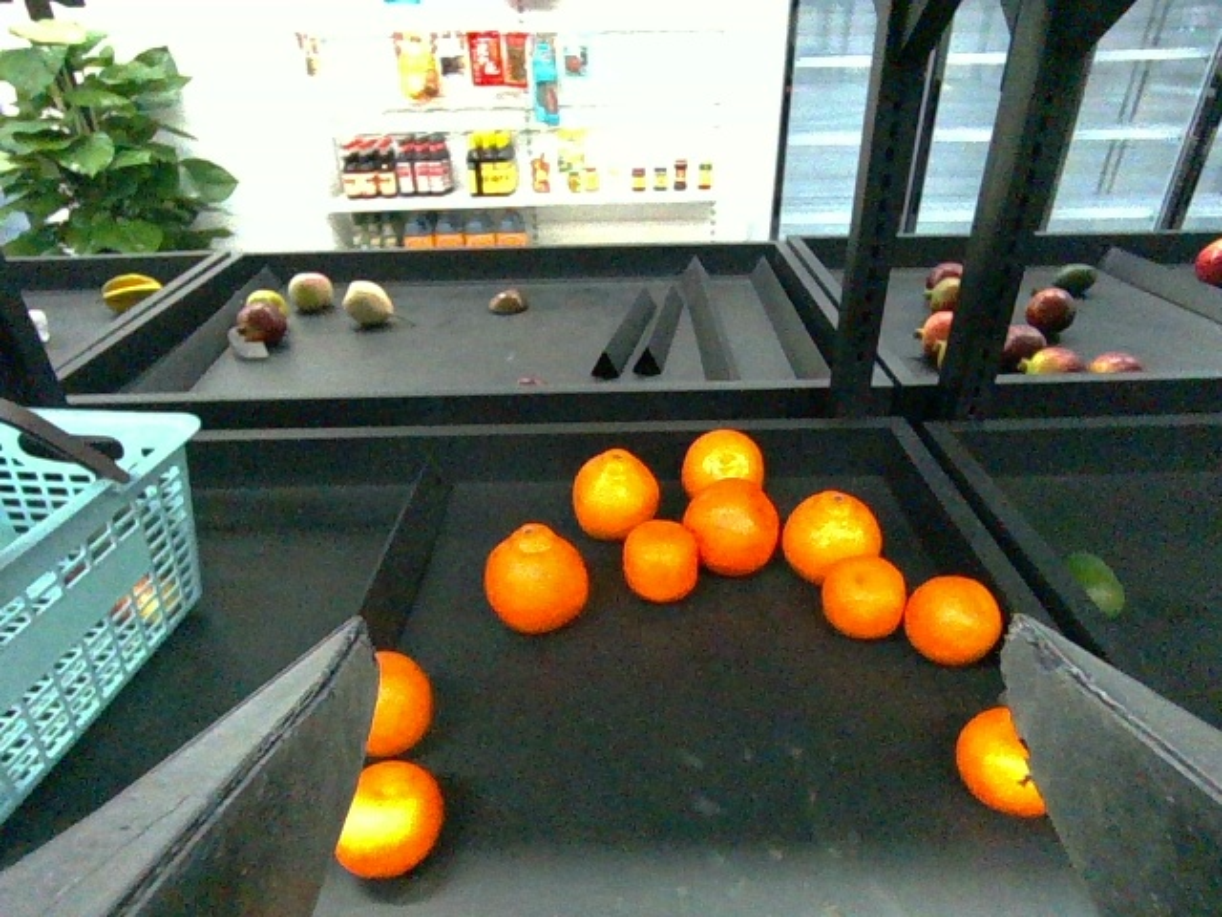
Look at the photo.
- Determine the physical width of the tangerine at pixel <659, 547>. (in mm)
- 73 mm.
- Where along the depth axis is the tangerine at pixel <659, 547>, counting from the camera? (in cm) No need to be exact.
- 73 cm.
